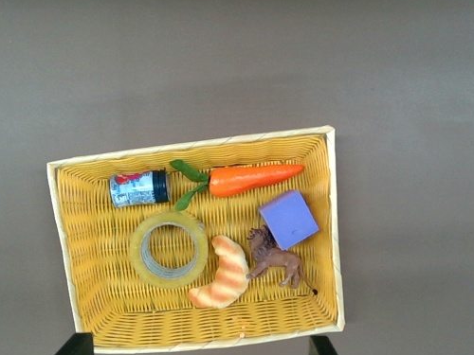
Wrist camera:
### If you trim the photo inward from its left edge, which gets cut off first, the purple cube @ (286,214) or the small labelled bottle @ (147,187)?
the small labelled bottle

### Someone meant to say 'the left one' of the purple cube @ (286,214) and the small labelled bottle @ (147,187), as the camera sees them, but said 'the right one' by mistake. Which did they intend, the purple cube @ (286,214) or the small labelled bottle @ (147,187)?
the small labelled bottle

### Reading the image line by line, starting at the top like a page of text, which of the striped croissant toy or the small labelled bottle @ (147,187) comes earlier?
the small labelled bottle

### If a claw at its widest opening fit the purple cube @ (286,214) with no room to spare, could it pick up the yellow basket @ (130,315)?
no

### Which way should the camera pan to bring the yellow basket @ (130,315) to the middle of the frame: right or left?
left

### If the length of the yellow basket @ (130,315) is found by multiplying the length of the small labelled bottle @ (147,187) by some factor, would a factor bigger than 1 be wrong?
no

